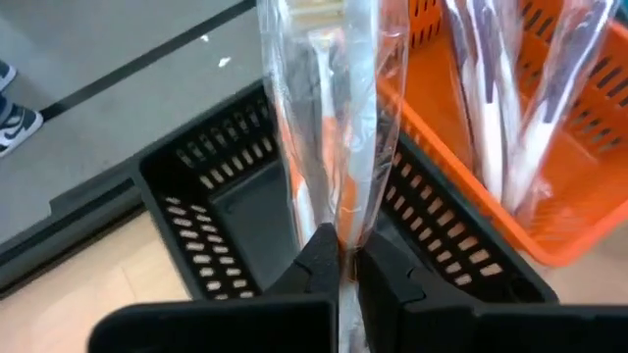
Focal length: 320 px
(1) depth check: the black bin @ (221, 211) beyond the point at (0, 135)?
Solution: No
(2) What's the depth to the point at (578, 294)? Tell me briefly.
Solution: Looks like 15.9 centimetres.
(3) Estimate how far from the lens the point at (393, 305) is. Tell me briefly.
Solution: Approximately 6.1 centimetres.
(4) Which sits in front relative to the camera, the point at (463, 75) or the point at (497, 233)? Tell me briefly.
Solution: The point at (497, 233) is closest.
